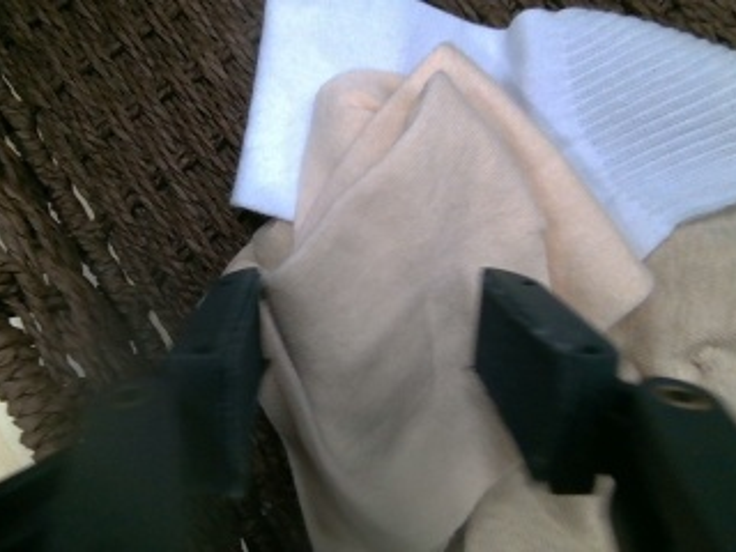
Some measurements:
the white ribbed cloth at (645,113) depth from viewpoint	140 mm
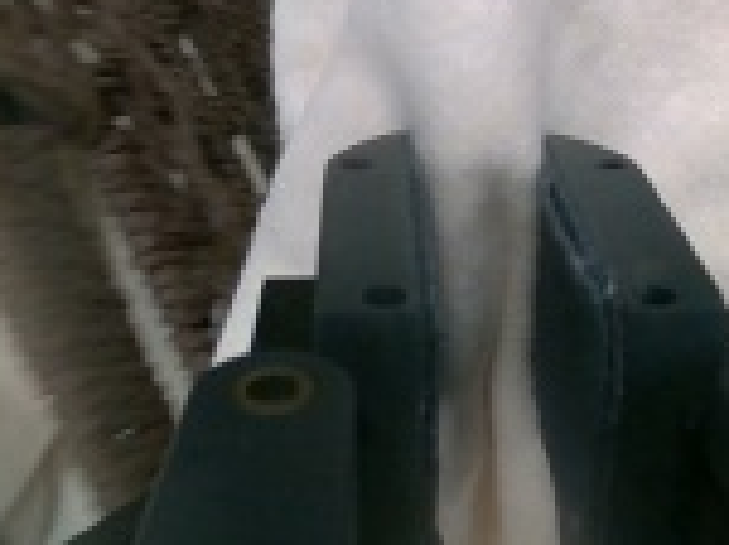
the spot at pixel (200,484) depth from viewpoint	63 mm
